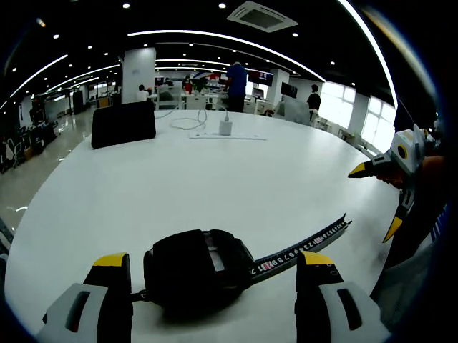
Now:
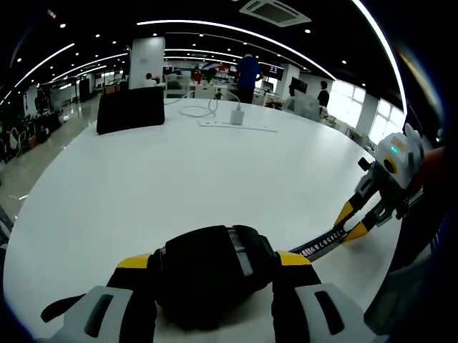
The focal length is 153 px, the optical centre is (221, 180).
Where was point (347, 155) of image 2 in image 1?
[339, 157]
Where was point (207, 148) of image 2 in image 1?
[196, 160]
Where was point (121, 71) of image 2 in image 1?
[113, 83]
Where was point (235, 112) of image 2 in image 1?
[224, 123]
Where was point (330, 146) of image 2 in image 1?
[321, 149]
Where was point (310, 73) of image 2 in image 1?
[300, 77]
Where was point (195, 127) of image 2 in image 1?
[185, 140]
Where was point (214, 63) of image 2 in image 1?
[205, 72]
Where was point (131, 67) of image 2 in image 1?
[123, 79]
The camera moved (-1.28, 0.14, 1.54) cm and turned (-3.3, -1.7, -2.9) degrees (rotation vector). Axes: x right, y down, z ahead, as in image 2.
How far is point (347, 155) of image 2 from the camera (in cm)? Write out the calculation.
Match in image 1: (339, 157)
Lens distortion: too large to triangulate
Estimated depth: about 56.0 cm
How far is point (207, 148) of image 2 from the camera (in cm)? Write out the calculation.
Match in image 1: (196, 160)
Lens distortion: small
With the camera's turn undone = (196, 160) rotated by (3.3, 1.7, 2.9) degrees = (202, 150)
Shift in x = 202 - 207 = -5 px, too small to triangulate
Estimated depth: about 33.8 cm
